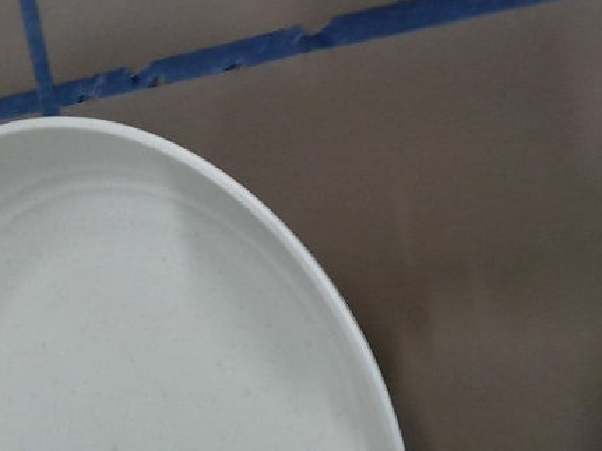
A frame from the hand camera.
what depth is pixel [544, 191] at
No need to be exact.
Approx. 19 cm
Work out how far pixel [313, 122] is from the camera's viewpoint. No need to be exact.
Approx. 22 cm
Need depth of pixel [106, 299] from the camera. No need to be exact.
Approx. 21 cm
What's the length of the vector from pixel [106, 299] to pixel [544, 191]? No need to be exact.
Approx. 14 cm
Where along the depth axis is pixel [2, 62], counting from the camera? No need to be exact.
Approx. 29 cm
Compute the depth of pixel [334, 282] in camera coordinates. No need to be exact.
Approx. 23 cm
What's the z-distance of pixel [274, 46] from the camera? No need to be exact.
Approx. 22 cm
